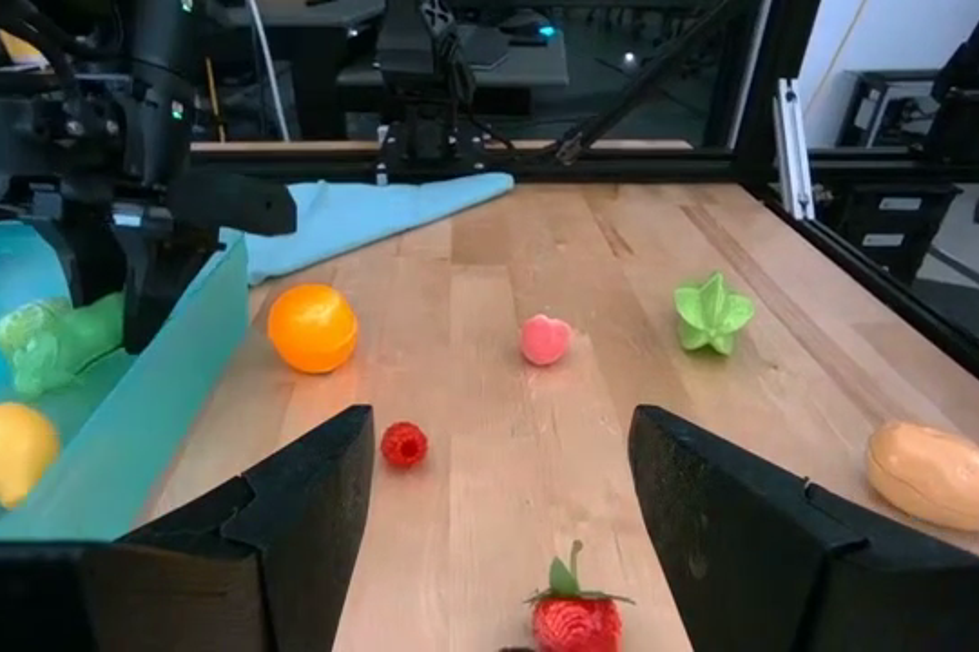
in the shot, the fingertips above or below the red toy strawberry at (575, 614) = above
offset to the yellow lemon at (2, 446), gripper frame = 211 mm left, 81 mm down, 128 mm forward
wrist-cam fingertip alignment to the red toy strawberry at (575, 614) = 33 mm right, 109 mm down
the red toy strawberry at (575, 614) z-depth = 206 mm
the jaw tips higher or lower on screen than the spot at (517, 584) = higher
